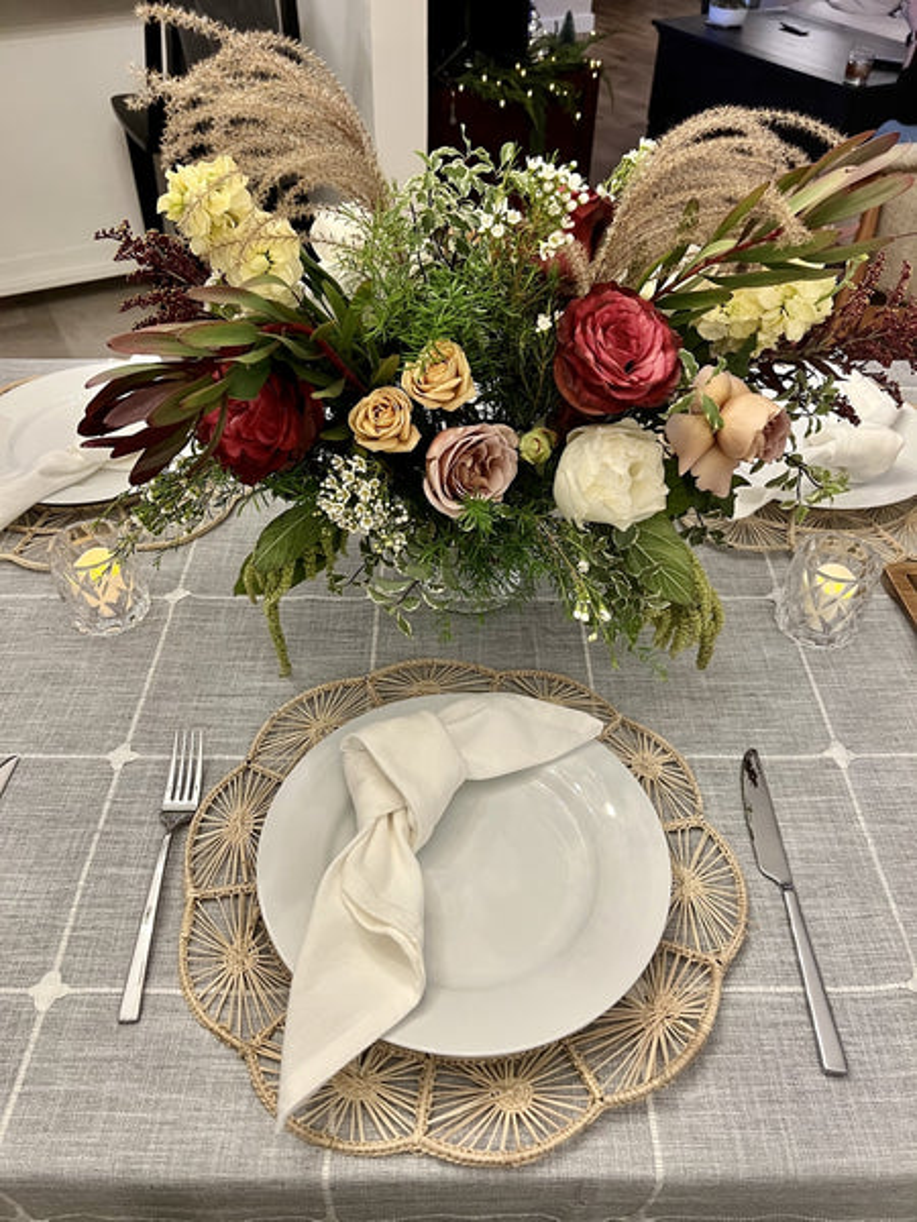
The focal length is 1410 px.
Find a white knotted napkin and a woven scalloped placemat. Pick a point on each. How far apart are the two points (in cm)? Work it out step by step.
White knotted napkin: at (388, 872), depth ~ 87.8 cm
Woven scalloped placemat: at (424, 1080), depth ~ 82.3 cm
Gap across the image ~ 11.4 cm
Depth gap = 87.8 - 82.3 = 5.5 cm
Distance = sqrt(gap across the image**2 + depth gap**2) = sqrt(11.4**2 + 5.5**2) = 12.7 cm
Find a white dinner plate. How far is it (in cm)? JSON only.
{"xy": [494, 893], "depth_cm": 90.4}
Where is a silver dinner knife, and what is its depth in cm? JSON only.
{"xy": [795, 913], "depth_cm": 91.1}
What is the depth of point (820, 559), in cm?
113.0
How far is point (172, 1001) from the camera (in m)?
0.86
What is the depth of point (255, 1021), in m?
0.85
